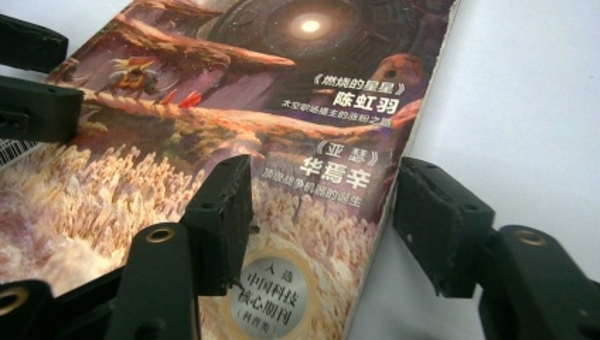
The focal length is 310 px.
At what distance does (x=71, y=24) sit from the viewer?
191mm

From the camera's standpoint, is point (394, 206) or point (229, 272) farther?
point (394, 206)

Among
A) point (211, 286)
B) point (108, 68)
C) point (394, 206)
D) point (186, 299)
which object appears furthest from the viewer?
point (108, 68)

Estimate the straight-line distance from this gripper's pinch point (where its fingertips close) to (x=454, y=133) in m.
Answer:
0.06

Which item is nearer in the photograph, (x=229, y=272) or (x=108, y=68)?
(x=229, y=272)

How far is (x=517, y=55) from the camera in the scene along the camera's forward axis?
139 millimetres

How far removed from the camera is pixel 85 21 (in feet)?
0.63

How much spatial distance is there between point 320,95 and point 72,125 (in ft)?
0.34

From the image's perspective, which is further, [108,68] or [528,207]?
[108,68]

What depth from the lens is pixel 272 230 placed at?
89 millimetres

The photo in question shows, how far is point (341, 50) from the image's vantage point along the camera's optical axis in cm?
12.8

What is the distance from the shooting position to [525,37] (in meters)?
0.14

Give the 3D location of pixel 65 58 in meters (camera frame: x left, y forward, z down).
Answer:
(0.132, 0.173, -0.063)

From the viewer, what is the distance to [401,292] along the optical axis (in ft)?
0.31

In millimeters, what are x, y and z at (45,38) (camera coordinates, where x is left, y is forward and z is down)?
(132, 160, -68)

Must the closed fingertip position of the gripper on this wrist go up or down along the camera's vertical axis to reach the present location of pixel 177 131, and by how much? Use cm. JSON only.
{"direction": "up", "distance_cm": 2.1}

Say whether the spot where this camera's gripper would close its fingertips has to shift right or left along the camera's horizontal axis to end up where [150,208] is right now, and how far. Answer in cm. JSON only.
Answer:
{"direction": "left", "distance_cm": 5.6}

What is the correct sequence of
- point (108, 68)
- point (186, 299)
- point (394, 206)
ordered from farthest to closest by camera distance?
1. point (108, 68)
2. point (394, 206)
3. point (186, 299)

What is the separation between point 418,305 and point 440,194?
0.04 m

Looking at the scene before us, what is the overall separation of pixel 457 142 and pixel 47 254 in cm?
14.7

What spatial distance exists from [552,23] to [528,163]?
0.09 m

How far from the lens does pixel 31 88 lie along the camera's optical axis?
0.11m

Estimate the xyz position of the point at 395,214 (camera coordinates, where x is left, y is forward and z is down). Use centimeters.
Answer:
(-2.8, 9.0, 1.3)

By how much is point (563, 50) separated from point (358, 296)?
0.14 meters

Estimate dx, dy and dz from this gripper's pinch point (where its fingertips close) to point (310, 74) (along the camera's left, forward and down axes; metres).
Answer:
(0.004, 0.010, -0.045)

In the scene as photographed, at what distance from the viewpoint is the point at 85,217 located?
0.10 meters
